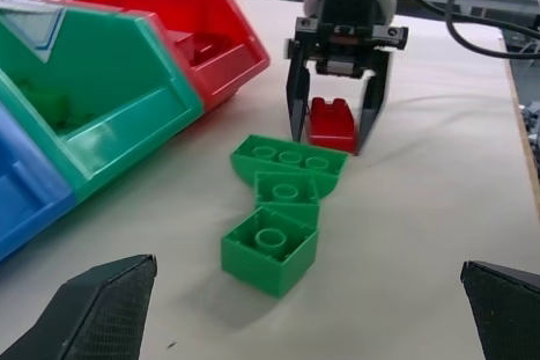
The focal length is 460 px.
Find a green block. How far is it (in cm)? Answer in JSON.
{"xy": [270, 251], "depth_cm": 19.4}
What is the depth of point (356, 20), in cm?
29.0
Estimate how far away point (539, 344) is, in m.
0.074
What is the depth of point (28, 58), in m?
0.304
